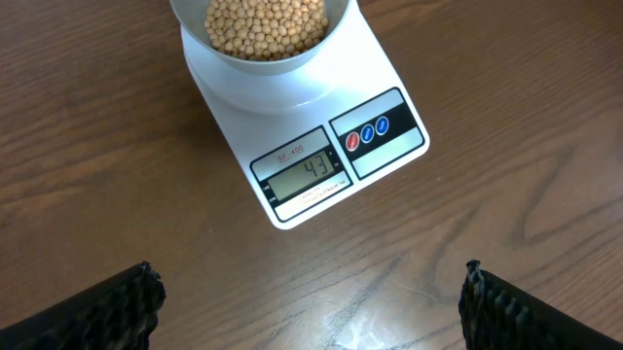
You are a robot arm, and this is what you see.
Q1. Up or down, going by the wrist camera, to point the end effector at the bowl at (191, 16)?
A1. It's up.

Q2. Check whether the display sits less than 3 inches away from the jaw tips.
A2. Nope.

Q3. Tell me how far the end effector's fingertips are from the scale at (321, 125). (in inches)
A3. Around 7.1 inches, I'd say.

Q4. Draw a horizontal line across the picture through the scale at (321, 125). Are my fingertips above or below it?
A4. In the picture, the fingertips are below the scale at (321, 125).

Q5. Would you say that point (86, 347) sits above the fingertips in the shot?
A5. Nope.

